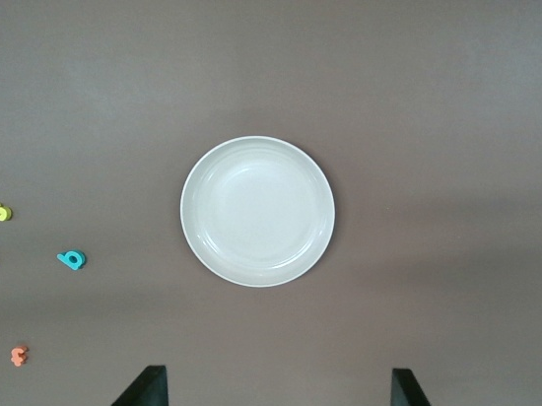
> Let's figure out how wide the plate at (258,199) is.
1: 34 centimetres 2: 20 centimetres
2
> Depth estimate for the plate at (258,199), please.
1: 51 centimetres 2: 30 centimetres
1
